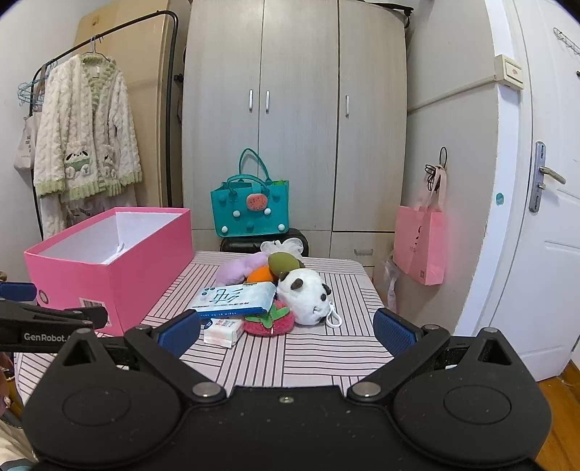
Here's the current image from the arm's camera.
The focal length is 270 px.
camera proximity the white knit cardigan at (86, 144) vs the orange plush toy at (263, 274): the orange plush toy
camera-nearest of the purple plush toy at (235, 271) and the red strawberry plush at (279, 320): the red strawberry plush
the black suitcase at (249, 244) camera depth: 1062 millimeters
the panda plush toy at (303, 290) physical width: 59 millimeters
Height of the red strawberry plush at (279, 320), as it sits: 37 millimeters
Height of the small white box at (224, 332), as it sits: 22 millimeters
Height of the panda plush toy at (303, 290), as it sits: 72 millimeters
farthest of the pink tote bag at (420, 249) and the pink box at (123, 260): the pink tote bag
